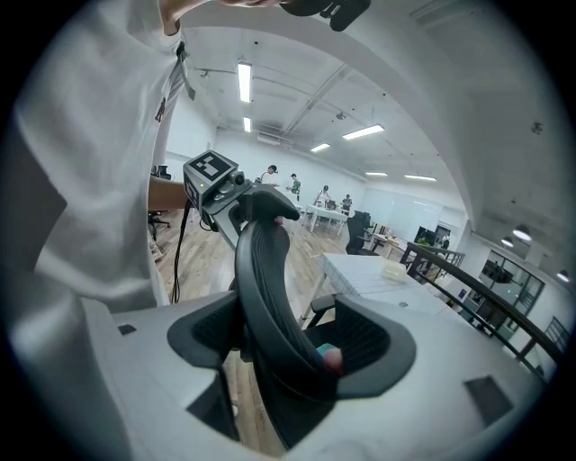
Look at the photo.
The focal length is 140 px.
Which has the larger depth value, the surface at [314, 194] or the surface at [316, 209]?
It would be the surface at [314, 194].
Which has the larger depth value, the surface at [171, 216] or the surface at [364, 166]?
It would be the surface at [364, 166].
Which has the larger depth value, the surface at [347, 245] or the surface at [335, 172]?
It would be the surface at [335, 172].
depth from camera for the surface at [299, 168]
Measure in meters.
It's roughly 5.70 m from the lens.
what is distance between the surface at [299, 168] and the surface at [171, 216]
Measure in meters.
My estimate is 5.05 m.
